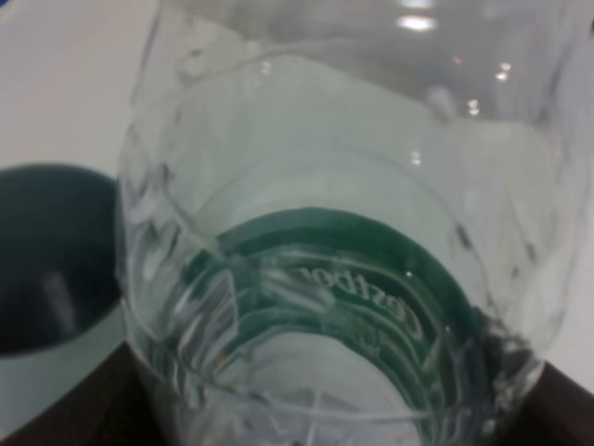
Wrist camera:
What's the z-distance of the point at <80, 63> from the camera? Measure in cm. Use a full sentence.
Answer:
The point at <80, 63> has a depth from the camera of 42.3 centimetres.
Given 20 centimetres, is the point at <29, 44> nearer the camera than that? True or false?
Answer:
False.
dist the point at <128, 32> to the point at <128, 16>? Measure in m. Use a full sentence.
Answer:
The distance separating the point at <128, 32> and the point at <128, 16> is roughly 0.024 metres.
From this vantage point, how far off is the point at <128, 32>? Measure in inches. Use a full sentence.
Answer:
From where the picture was taken, the point at <128, 32> is about 18.1 inches away.
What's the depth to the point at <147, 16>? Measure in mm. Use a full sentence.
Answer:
In camera coordinates, the point at <147, 16> has a depth of 479 millimetres.
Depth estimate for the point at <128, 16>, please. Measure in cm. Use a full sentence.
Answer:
Looking through the camera, the point at <128, 16> is about 47.5 centimetres away.
